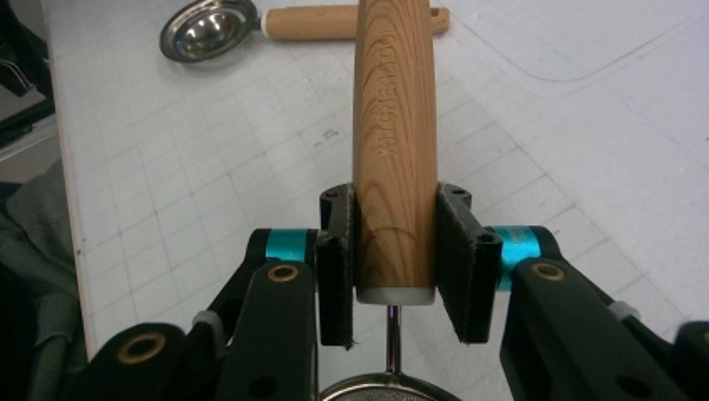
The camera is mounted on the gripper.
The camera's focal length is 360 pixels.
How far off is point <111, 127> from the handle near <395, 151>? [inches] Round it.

10 inches.

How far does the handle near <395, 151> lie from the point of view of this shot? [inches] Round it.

3 inches.

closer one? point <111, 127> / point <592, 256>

Point <592, 256>.

